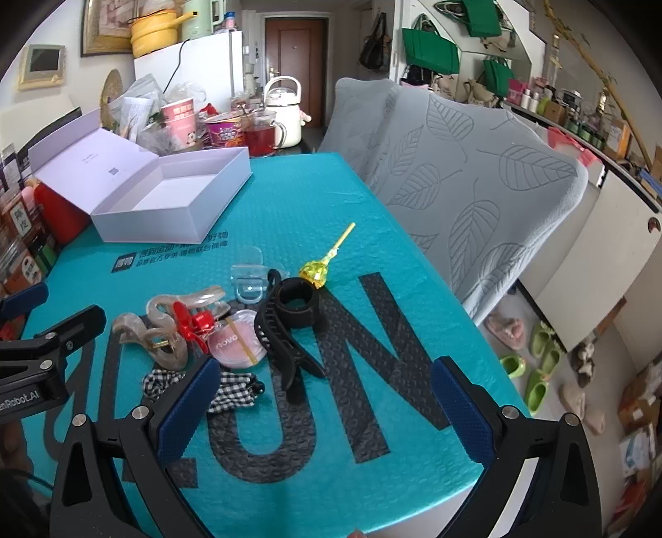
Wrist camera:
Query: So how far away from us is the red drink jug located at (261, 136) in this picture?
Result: Around 492 millimetres
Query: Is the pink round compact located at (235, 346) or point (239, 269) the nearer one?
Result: The pink round compact located at (235, 346)
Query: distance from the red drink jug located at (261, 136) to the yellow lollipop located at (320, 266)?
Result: Around 423 millimetres
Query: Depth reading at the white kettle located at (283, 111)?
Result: Around 507 millimetres
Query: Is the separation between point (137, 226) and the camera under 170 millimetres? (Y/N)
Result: N
